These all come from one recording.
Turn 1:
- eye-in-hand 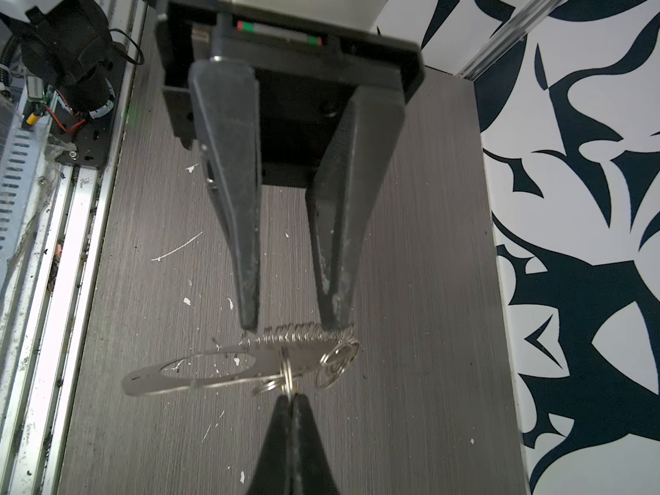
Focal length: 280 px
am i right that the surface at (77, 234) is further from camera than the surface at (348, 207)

Yep.

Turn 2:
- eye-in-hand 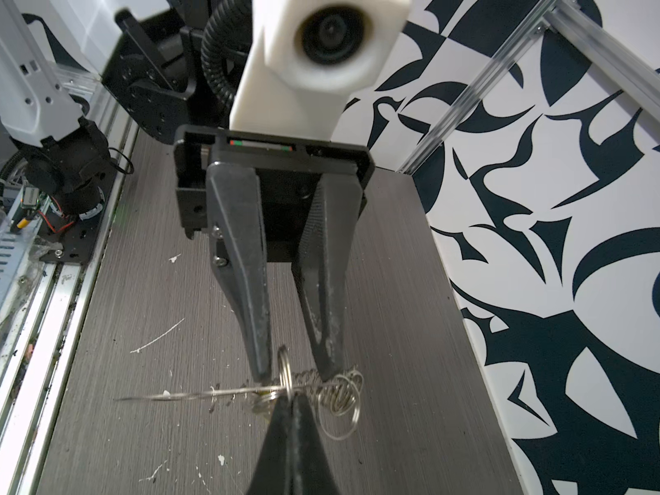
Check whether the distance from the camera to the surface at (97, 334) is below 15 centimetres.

Nope.

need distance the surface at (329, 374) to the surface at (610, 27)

Around 73.3 centimetres.

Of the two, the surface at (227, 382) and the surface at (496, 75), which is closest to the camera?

The surface at (227, 382).

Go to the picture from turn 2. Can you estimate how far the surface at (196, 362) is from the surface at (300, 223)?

Around 32.7 centimetres.

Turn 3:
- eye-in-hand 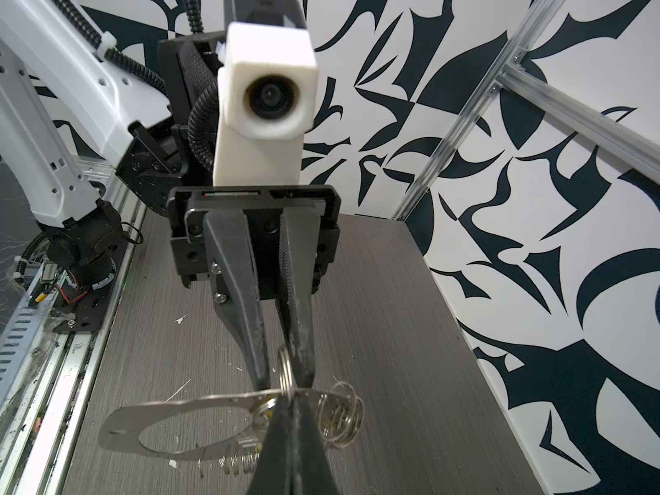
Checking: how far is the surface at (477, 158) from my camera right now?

Around 73.3 centimetres.

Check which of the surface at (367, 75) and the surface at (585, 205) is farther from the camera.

The surface at (367, 75).

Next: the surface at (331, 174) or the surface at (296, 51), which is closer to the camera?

The surface at (296, 51).

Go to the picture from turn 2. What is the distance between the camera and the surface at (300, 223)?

Around 15.5 centimetres.

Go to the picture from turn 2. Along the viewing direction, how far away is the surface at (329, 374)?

Around 10.8 centimetres.

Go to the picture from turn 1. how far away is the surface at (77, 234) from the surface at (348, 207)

Around 41.3 centimetres.

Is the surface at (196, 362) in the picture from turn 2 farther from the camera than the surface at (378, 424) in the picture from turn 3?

Nope.

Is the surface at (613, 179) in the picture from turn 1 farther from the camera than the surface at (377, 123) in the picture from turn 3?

Nope.

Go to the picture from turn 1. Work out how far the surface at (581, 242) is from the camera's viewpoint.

Around 53.9 centimetres.

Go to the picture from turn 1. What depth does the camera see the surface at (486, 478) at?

Around 50.2 centimetres.

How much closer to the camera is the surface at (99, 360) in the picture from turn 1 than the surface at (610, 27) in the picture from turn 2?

22.4 centimetres.

